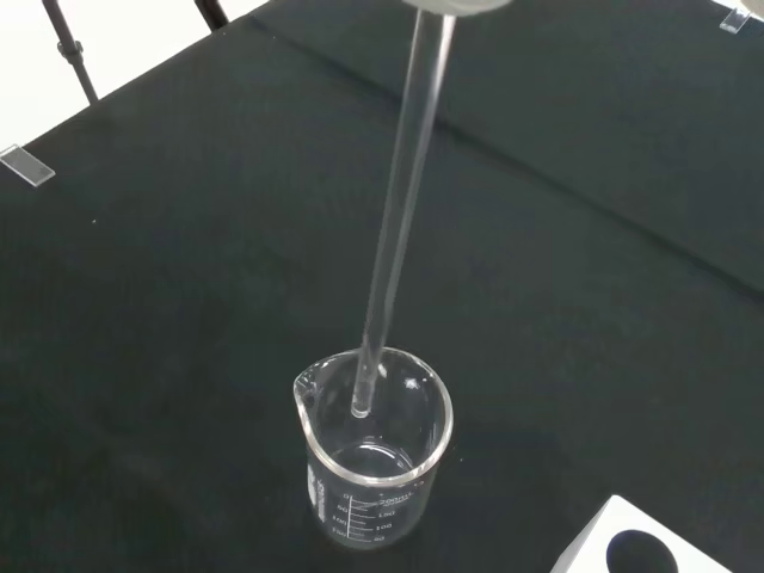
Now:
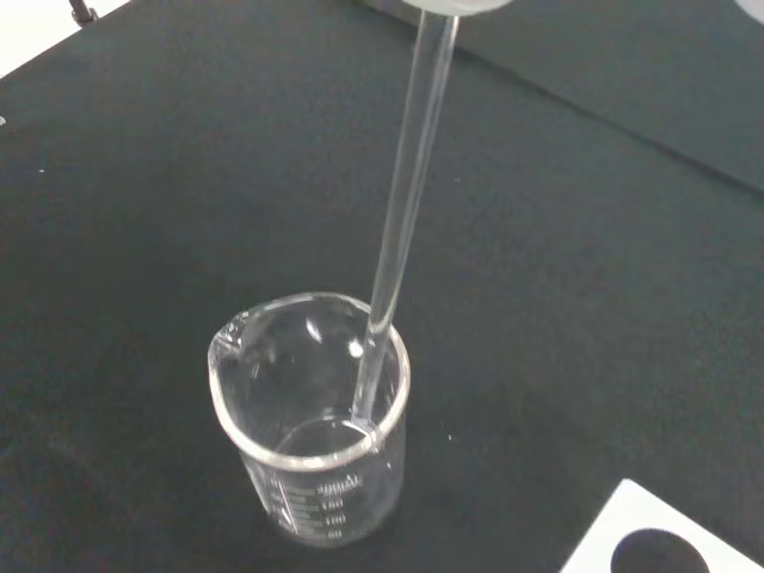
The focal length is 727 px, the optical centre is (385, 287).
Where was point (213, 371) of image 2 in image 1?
[300, 405]
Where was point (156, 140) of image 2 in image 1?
[196, 197]
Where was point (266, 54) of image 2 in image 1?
[287, 121]
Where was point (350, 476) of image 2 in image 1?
[407, 493]
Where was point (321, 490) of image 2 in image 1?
[383, 502]
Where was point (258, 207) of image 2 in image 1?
[289, 259]
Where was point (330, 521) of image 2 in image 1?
[379, 528]
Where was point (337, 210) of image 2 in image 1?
[357, 264]
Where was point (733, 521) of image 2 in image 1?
[682, 526]
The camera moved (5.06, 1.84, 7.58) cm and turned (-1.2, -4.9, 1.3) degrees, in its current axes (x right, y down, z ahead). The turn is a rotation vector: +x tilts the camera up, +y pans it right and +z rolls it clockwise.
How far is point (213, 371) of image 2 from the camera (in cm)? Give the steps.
Same point in image 1: (300, 405)
Lens distortion: small
With the camera's turn undone = (300, 405) rotated by (1.2, 4.9, -1.3) degrees = (365, 390)
Shift in x = 365 - 213 = 152 px
Pixels from centre = 365 - 385 = -20 px
Depth = (focal length * move right - pixels from centre * move ahead) / shift = (727 * 5.06 - (-20) * 7.58) / 152 = (3678.62 - (-151.6)) / 152 = 3830.22 / 152 = 25.2 cm
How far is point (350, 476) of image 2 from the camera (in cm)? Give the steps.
Same point in image 1: (407, 493)
Lens distortion: small
With the camera's turn undone = (407, 493) rotated by (1.2, 4.9, -1.3) degrees = (474, 477)
Shift in x = 474 - 350 = 124 px
Pixels from centre = 474 - 385 = 89 px
Depth = (focal length * move right - pixels from centre * move ahead) / shift = (727 * 5.06 - 89 * 7.58) / 124 = (3678.62 - 674.62) / 124 = 3004 / 124 = 24.2 cm
